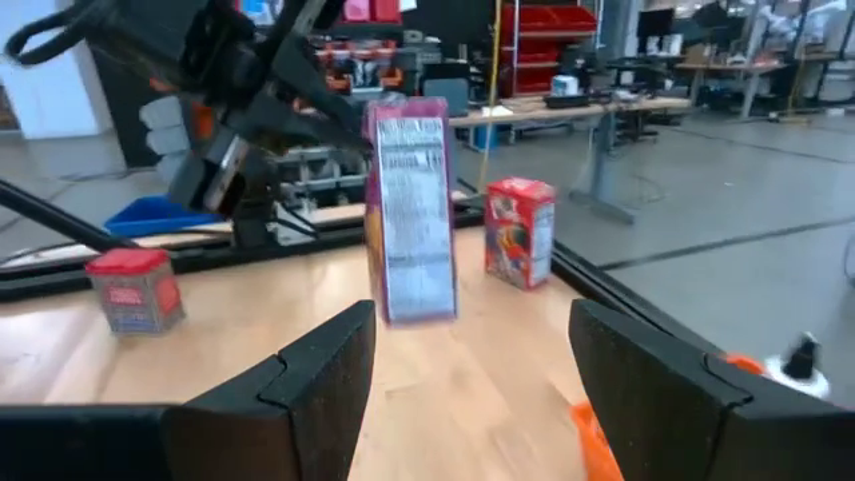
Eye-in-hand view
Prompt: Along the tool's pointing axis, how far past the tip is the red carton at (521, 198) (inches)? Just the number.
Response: 14.4

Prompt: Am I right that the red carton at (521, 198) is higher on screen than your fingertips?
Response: yes

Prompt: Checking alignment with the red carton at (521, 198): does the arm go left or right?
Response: right

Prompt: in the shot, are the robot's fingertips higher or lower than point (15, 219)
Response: lower

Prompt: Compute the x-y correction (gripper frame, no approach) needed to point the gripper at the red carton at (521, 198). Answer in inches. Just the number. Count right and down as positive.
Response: (3.5, 2.6)

